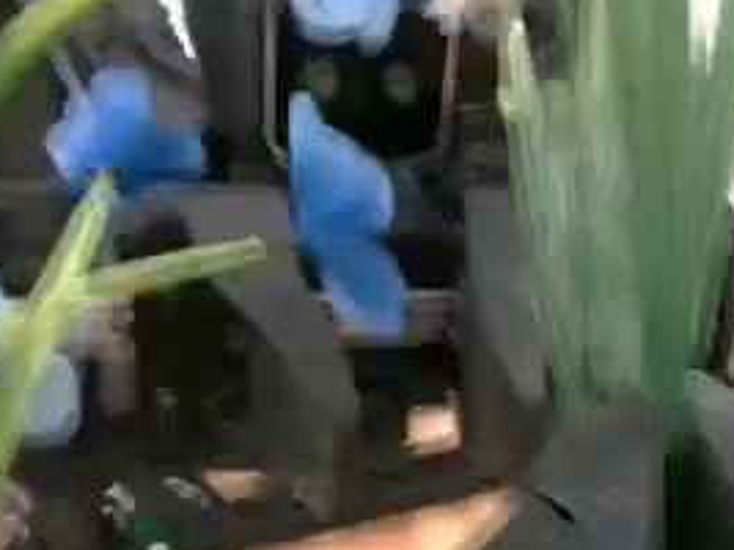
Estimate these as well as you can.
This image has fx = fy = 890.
Question: how far away is pixel (443,499) from the camera in this shot
[mm] Leave out the unit.
Answer: 631

Question: Which is the closer of the two, pixel (70,543) or pixel (628,136)?
Answer: pixel (628,136)

Question: What is the Euclidean distance between pixel (361,493) and pixel (265,281)? [mm] Leave out the unit.
Answer: 487

Question: Going by depth from the camera, is pixel (721,15) the nearer one relative to pixel (298,350)?
Answer: yep

Question: What's the range from the camera to pixel (265,281)? [mm] Leave out the unit.
Answer: 176

Question: the depth at pixel (361,493)? [mm] Leave out the unit.
Answer: 638

